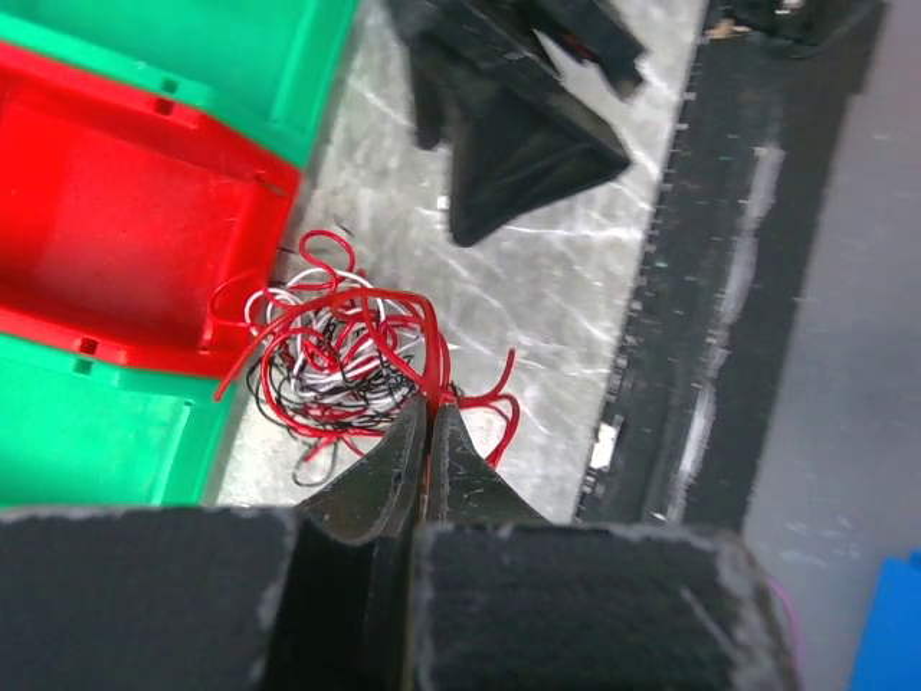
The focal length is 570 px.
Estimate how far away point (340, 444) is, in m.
0.34
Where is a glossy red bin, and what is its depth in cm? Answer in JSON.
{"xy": [138, 202], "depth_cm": 32.1}
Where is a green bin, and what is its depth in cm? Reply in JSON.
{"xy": [253, 64], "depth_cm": 32.7}
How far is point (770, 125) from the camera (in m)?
0.37
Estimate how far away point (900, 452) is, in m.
0.40
